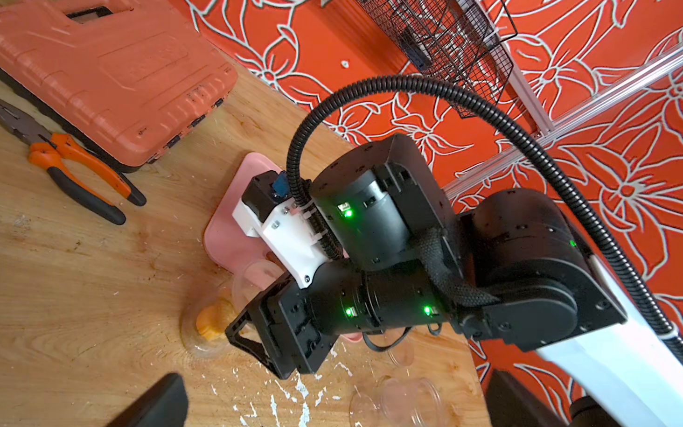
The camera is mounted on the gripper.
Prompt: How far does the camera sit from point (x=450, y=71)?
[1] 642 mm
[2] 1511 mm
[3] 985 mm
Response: 1

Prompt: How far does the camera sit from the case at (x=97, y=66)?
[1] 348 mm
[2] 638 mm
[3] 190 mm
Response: 1

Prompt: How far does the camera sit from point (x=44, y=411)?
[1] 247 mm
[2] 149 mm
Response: 1

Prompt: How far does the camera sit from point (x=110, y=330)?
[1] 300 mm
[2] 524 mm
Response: 1

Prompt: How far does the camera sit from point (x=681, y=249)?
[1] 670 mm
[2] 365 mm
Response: 1

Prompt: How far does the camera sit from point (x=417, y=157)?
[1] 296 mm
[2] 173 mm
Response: 2

